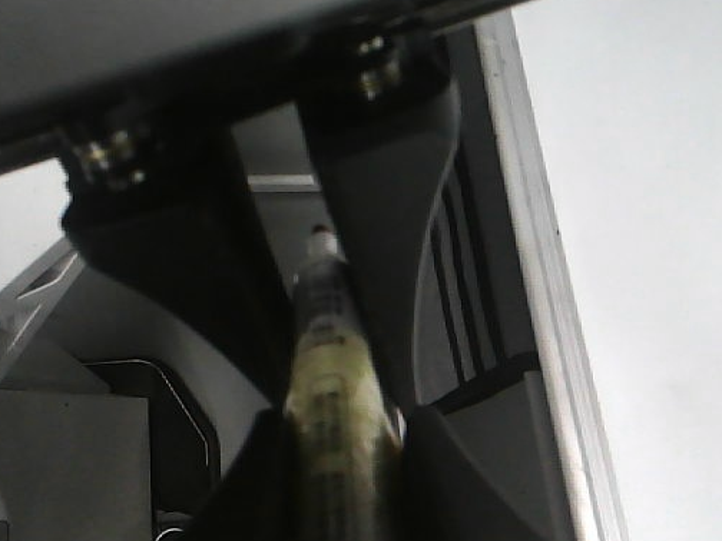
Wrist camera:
- Depth-wise, which is further back, point (186, 203) or point (692, 185)?
- point (692, 185)
- Depth-wise, which is further back, point (579, 319) or point (406, 5)?
- point (579, 319)
- Depth-wise, which is further back, point (699, 295) or point (394, 152)?
- point (699, 295)
- Distance of point (184, 365) from camera < 30 inches? (Y/N)
- N
- Estimate the distance that separates point (184, 365) and point (406, 5). Report lengths in inches.
- 43.3 inches
- how far is point (394, 152) from point (699, 295) in real life
Report lengths in inches.
- 9.0 inches
- Kindly provide the distance between point (692, 185) and point (186, 203). Report lengths in inches.
- 10.4 inches
